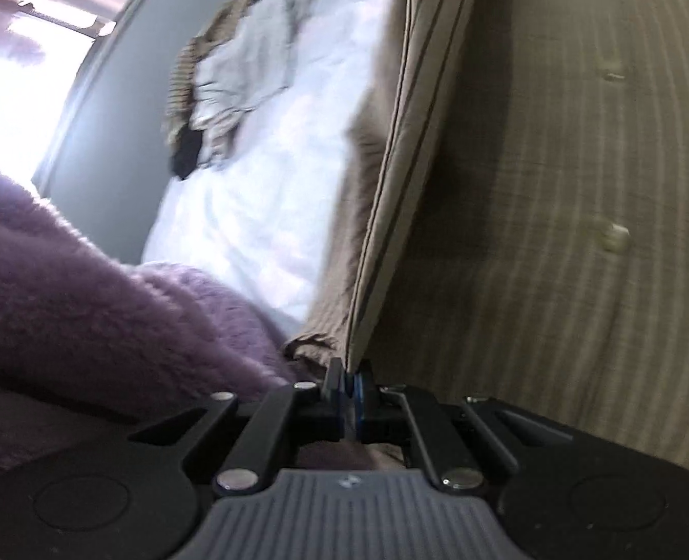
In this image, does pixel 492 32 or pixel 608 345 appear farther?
pixel 492 32

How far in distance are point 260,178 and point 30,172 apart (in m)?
1.422

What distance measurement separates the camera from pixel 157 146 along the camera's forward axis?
133.2cm

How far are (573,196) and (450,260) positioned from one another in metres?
0.067

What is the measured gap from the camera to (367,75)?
0.294m

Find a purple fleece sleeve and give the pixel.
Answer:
(76,270)

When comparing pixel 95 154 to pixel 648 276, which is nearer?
pixel 648 276

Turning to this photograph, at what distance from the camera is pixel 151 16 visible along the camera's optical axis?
3.772ft

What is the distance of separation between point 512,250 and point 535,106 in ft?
0.250

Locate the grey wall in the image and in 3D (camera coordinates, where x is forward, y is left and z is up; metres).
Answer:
(102, 138), at (1.208, 0.933, 0.551)

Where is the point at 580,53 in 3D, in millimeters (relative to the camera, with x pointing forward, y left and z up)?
(145, -119, 117)

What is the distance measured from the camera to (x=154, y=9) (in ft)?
3.757

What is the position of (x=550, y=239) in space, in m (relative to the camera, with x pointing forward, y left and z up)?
(0.145, -0.086, 0.018)

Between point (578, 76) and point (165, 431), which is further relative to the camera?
point (578, 76)

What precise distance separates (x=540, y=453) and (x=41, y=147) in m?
1.751

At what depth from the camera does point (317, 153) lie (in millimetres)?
321

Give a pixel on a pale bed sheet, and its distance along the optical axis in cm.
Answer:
(266,177), 38.7 cm

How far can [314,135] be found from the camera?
335 millimetres

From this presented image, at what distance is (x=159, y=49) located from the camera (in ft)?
3.996

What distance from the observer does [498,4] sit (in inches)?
7.51
